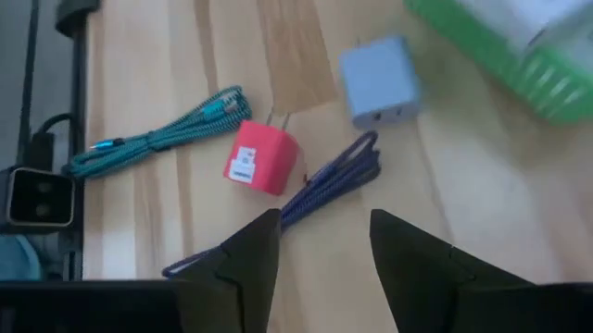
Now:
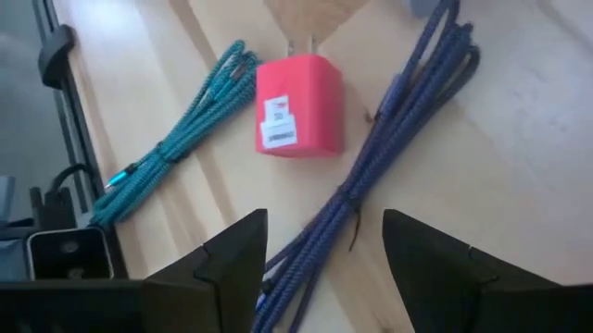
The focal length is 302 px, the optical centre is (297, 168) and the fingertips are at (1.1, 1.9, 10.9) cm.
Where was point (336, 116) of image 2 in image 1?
[284, 171]
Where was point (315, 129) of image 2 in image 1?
[265, 179]
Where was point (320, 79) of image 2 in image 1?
[280, 147]
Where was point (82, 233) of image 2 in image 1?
[58, 179]
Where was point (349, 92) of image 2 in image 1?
[300, 157]
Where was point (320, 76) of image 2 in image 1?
[281, 146]
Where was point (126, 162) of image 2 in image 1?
[114, 132]
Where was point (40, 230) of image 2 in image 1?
[23, 166]
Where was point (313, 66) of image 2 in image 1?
[280, 139]
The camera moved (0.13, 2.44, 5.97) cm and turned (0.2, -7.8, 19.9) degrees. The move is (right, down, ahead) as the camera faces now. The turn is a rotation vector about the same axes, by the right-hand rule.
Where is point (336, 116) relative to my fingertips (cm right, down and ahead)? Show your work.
Same point in image 1: (284, 171)
Lens distortion: small
Corrected for the turn = (284, 171) rotated by (-0.2, 7.8, -19.9) degrees = (326, 169)
Parallax in y = 169 - 116 = 53 px
Pixels from centre = 169 - 168 = 1 px
Depth = (focal length · move down - pixels from centre · move ahead) / parallax = (302 · 2.44 - 1 · 5.97) / 53 = (736.88 - 5.97) / 53 = 730.91 / 53 = 13.8 cm
Right of the camera = (x - centre x) · depth / focal length = (336 - 297) · 13.8 / 302 = 1.8 cm
Down from the camera = (y - centre y) · depth / focal length = (116 - 168) · 13.8 / 302 = -2.4 cm
From the fingertips = (right, down, depth) - fingertips = (1.8, -2.4, 13.8) - (1.1, 1.9, 10.9) = (0.7, -4.3, 2.9) cm
Between the fingers? no
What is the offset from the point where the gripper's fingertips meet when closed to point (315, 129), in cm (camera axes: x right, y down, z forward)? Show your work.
Same point in image 1: (265, 179)
Lens distortion: small
Corrected for the turn = (265, 179) rotated by (-0.2, 7.8, -19.9) degrees = (311, 183)
Parallax in y = 183 - 129 = 54 px
Pixels from centre = 183 - 168 = 15 px
Depth = (focal length · move down - pixels from centre · move ahead) / parallax = (302 · 2.44 - 15 · 5.97) / 54 = (736.88 - 89.55) / 54 = 647.33 / 54 = 12.0 cm
Right of the camera = (x - centre x) · depth / focal length = (315 - 297) · 12.0 / 302 = 0.7 cm
Down from the camera = (y - centre y) · depth / focal length = (129 - 168) · 12.0 / 302 = -1.5 cm
From the fingertips = (right, down, depth) - fingertips = (0.7, -1.5, 12.0) - (1.1, 1.9, 10.9) = (-0.4, -3.4, 1.1) cm
Between the fingers? no
